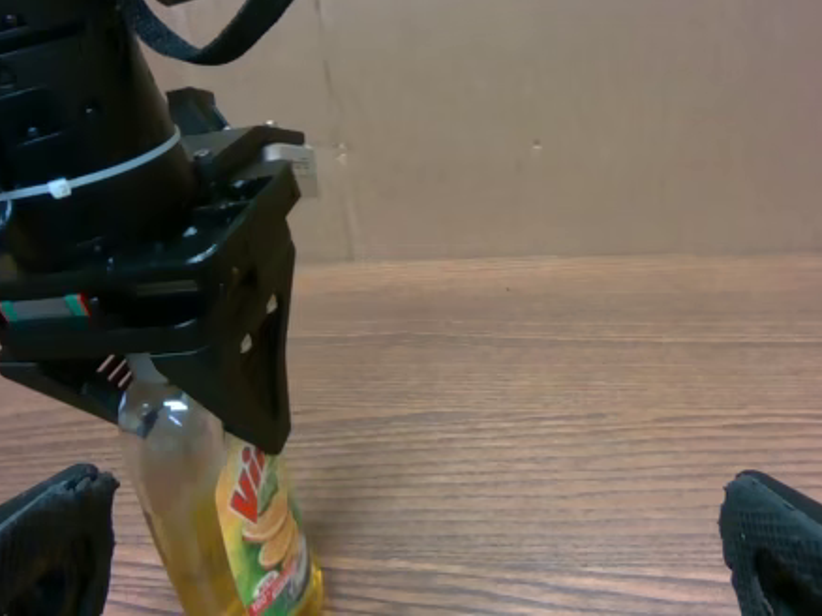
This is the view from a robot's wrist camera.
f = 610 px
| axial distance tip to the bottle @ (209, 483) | 3.4 inches. |
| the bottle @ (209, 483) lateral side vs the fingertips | Left. |
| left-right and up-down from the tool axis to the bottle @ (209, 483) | 3.0 inches left / 3.1 inches down. |
